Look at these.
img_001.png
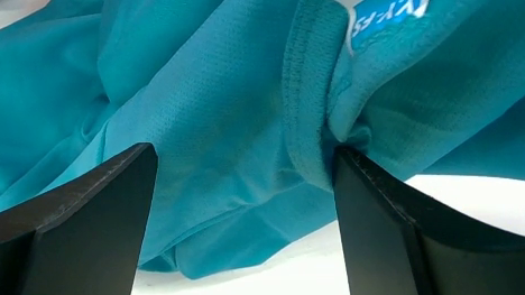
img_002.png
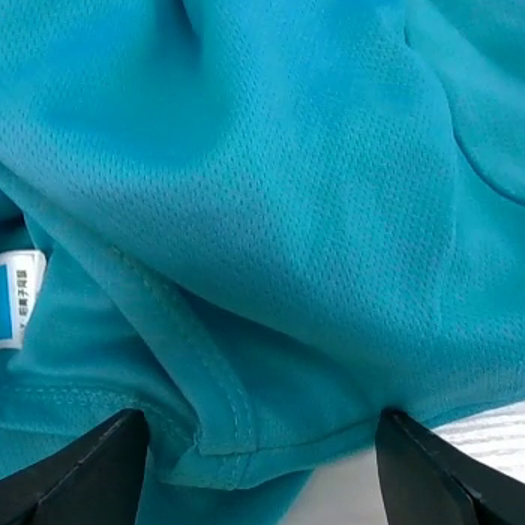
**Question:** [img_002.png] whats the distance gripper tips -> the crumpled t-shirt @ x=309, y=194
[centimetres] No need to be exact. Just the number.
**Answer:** 6

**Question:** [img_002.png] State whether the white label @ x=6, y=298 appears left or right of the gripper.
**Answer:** left

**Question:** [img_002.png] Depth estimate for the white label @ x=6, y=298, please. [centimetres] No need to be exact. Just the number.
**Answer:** 15

